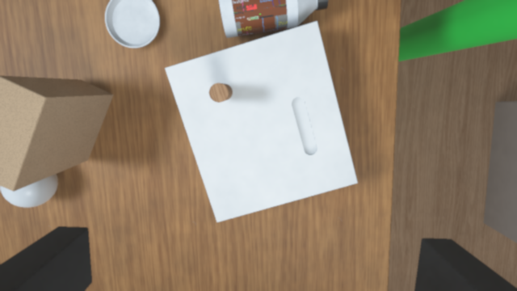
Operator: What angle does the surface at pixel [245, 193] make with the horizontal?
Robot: 0°
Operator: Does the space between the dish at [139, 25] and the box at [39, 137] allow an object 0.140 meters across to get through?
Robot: no
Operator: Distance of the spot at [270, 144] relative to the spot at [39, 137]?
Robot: 0.256 meters
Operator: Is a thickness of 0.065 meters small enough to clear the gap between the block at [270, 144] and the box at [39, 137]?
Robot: yes
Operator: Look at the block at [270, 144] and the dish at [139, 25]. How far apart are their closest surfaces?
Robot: 0.052 meters
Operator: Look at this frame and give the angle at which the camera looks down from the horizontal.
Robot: 80°
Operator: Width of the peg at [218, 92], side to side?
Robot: 0.021 meters
